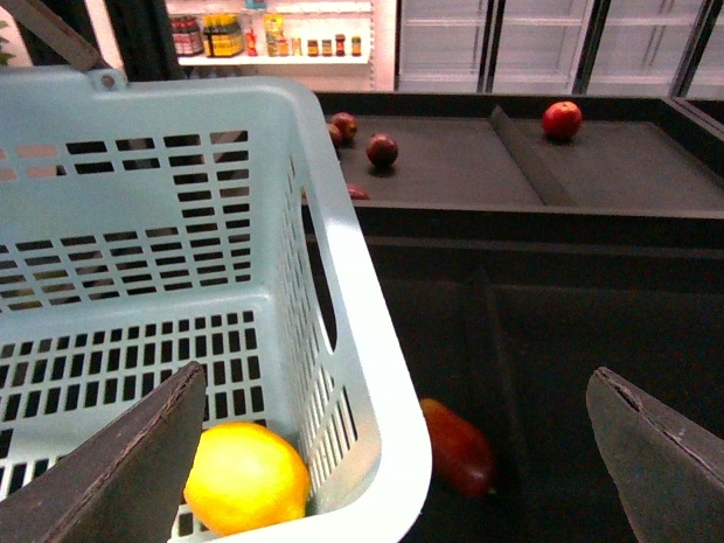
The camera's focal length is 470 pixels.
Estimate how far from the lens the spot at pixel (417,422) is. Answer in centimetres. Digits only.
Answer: 16.4
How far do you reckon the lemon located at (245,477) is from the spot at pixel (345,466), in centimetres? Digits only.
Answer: 8.3
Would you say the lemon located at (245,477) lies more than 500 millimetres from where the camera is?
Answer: nope
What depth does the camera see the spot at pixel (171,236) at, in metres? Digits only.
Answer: 0.353
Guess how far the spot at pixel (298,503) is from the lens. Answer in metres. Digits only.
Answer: 0.271
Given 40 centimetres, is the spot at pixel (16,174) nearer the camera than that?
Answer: yep
